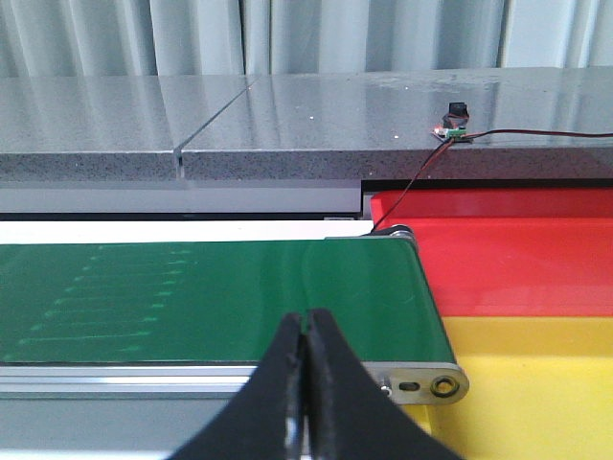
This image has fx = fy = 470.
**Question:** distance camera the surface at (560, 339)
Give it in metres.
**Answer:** Around 0.362 metres.

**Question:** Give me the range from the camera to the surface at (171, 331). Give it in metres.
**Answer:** Around 0.307 metres.

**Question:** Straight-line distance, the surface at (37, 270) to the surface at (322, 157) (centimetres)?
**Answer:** Around 31.6 centimetres.

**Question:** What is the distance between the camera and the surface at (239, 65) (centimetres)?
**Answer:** Around 118.0 centimetres.

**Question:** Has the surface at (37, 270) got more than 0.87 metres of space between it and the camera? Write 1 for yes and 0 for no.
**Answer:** 0

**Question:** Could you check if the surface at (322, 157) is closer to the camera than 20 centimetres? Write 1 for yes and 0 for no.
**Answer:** 0

